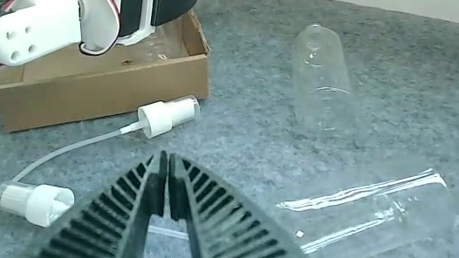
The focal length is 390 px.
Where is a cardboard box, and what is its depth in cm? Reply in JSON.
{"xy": [66, 85], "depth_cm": 26.9}
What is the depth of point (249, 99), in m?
0.306
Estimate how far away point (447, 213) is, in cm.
22.3
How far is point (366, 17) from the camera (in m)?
0.397
